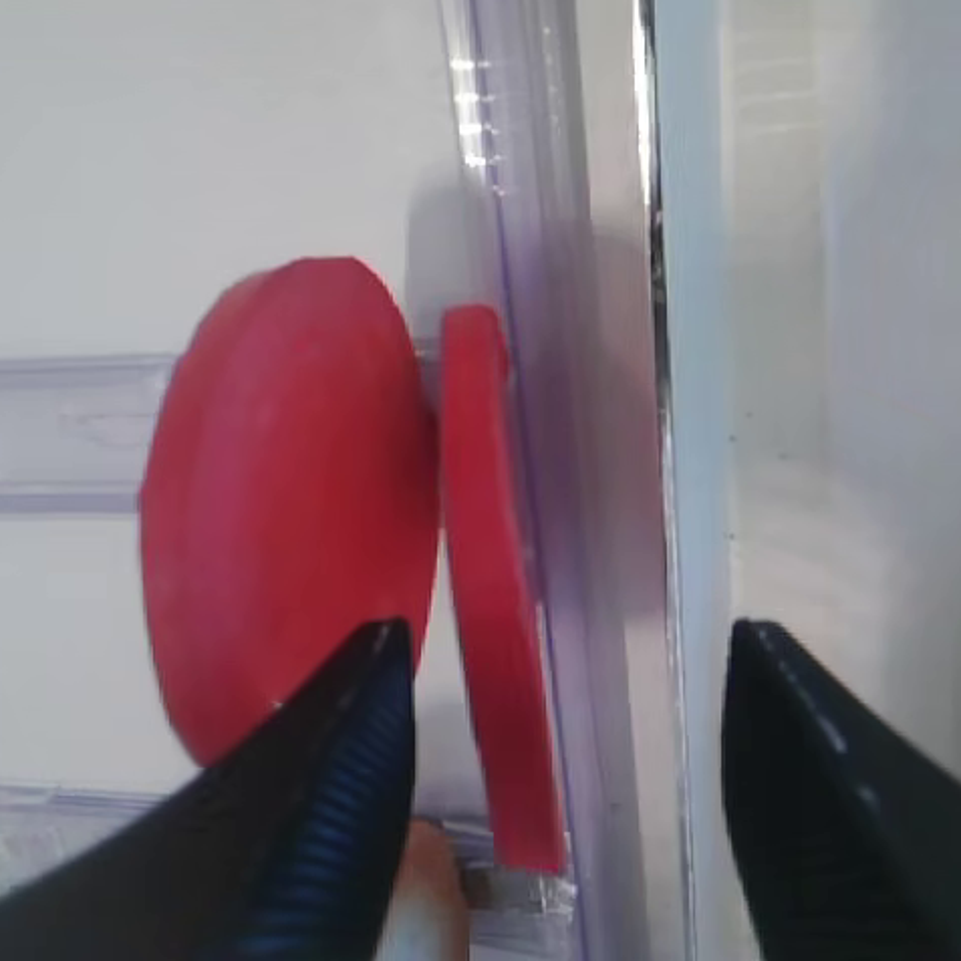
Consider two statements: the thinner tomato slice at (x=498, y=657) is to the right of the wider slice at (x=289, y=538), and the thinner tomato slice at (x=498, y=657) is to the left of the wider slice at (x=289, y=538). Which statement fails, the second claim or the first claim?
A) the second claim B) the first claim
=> A) the second claim
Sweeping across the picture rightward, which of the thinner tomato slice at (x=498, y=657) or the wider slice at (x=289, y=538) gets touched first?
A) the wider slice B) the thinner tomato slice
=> A) the wider slice
